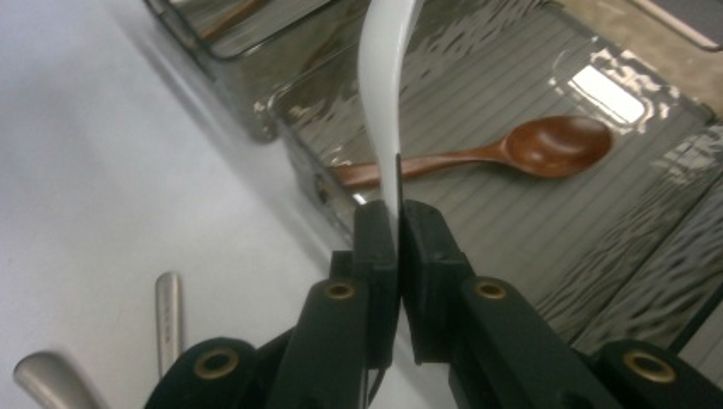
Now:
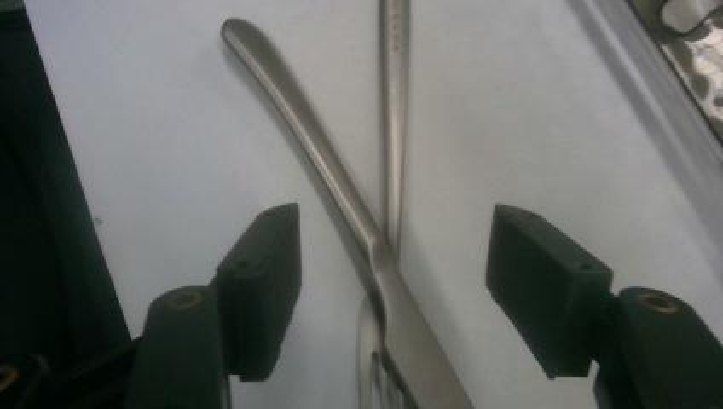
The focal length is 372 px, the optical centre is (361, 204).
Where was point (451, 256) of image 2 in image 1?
out of view
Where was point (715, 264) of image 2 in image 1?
out of view
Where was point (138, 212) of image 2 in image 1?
out of view
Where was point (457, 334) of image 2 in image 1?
out of view
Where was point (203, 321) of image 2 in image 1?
on the gripper
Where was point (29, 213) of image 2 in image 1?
out of view
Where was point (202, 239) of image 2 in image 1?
out of view
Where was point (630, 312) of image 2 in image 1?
on the gripper
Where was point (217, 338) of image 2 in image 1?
on the gripper
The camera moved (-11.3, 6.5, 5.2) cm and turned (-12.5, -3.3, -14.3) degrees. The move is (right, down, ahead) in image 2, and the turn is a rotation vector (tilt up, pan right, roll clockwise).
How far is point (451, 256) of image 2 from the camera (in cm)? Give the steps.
In image 1: out of view, so can't triangulate
Depth by eye ≈ 14.6 cm
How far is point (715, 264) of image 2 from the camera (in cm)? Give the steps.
In image 1: out of view, so can't triangulate
Depth by eye ≈ 14.8 cm
